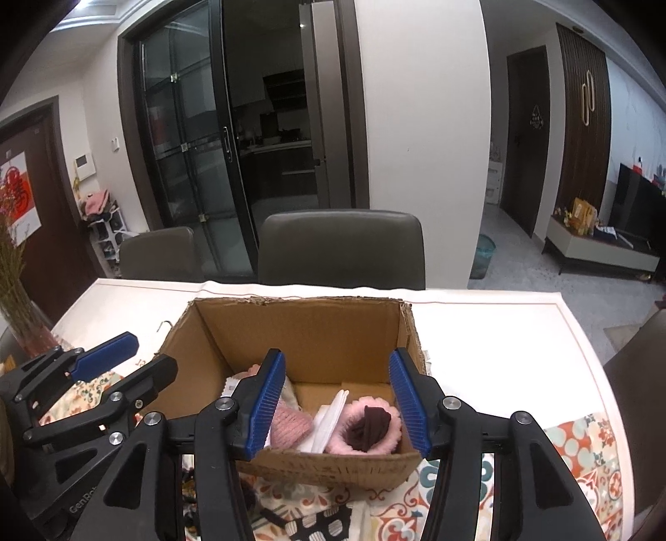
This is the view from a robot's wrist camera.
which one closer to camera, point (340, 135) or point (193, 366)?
Point (193, 366).
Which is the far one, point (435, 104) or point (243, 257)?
Point (243, 257).
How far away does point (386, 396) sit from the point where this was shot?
Roughly 29.8 cm.
